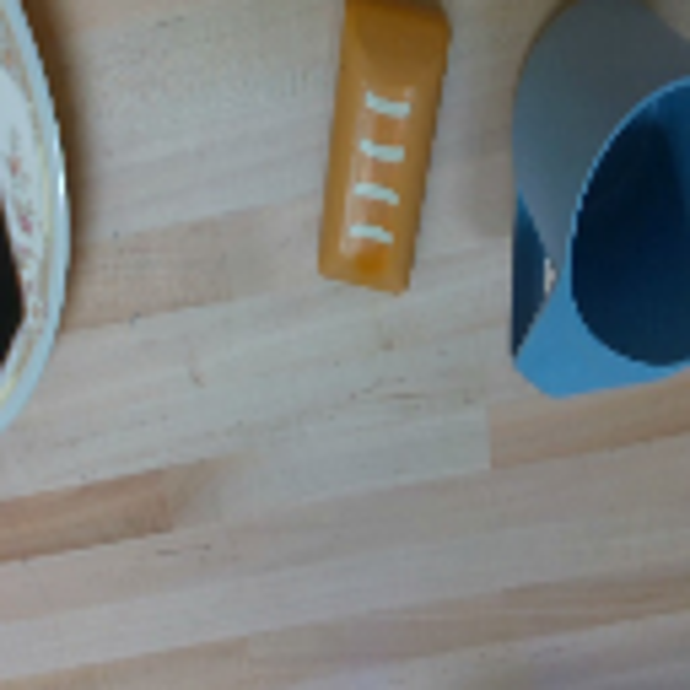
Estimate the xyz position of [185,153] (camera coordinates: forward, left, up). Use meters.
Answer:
(0.306, 0.073, 0.065)

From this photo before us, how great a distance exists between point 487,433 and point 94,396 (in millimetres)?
209

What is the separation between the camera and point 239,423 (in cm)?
35.7

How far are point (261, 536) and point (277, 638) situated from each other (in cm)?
6.1

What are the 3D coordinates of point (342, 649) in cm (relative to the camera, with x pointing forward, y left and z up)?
(41.8, 0.2, -14.3)

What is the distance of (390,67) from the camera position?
273 mm

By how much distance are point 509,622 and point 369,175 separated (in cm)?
23.8

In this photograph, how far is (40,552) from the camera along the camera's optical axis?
1.268 feet

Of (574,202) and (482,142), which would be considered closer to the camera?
(574,202)

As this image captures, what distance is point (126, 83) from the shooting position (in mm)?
295

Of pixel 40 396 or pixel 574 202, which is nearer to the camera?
pixel 574 202

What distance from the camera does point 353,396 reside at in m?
0.35

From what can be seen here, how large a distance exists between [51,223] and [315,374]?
0.14m

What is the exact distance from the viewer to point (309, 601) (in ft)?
1.32

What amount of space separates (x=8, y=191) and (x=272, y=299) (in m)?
0.12

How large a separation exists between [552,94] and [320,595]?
0.831 feet

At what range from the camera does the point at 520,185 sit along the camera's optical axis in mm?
282

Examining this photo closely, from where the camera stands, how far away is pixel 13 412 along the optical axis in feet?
1.07

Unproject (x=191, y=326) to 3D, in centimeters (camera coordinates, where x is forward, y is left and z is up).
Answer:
(33.7, 7.8, 0.6)

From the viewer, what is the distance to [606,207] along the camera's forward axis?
302mm
